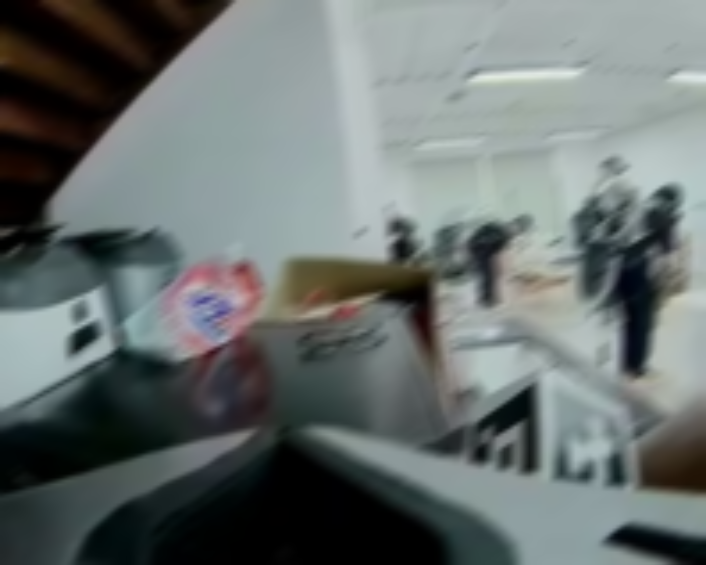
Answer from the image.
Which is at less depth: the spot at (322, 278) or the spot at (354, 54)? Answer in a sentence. For the spot at (322, 278) versus the spot at (354, 54), closer to the camera is the spot at (322, 278).
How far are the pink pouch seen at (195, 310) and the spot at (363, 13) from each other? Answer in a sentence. The 3D distance between the pink pouch seen at (195, 310) and the spot at (363, 13) comes to 2.23 m.
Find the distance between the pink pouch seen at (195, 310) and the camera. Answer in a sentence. Along the camera's viewing axis, the pink pouch seen at (195, 310) is 0.62 m out.
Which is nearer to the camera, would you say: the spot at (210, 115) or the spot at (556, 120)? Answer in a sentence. Depth-wise, of the spot at (210, 115) and the spot at (556, 120), the nearer is the spot at (210, 115).
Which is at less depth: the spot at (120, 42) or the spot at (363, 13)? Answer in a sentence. Looking at the spot at (120, 42) and the spot at (363, 13), the camera sits closer to the spot at (120, 42).
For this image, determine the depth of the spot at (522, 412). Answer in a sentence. In this image, the depth of the spot at (522, 412) is roughly 0.18 m.
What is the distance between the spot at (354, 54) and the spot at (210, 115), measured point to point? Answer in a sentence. The spot at (354, 54) and the spot at (210, 115) sit about 0.96 m from each other.
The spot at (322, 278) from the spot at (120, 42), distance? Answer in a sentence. The spot at (120, 42) lies at a distance from the spot at (322, 278) of about 1.32 m.
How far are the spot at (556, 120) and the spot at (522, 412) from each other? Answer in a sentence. The estimated distance from the spot at (522, 412) to the spot at (556, 120) is 5.27 m.
